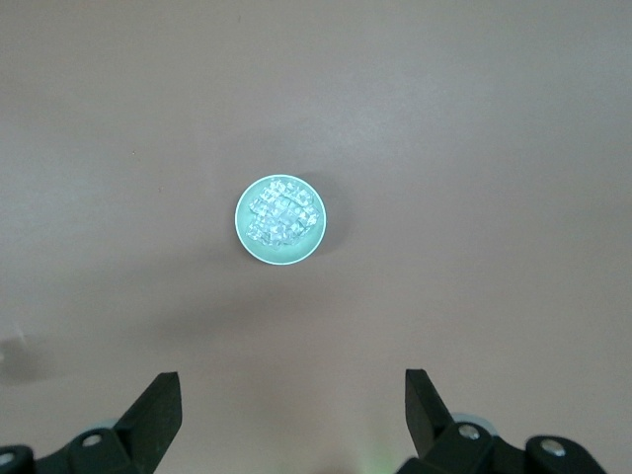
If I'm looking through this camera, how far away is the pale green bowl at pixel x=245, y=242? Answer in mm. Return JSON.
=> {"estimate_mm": 571}
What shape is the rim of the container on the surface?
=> Its rim is round.
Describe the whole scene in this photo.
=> A pale green bowl holding clear, ice-like cubes sits on a plain, greyish surface, seen from above. Two black gripper fingers reach in from the bottom of the view. The rest of the surface is mostly empty, with soft shadows and reflections.
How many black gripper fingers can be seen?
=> Two fingers
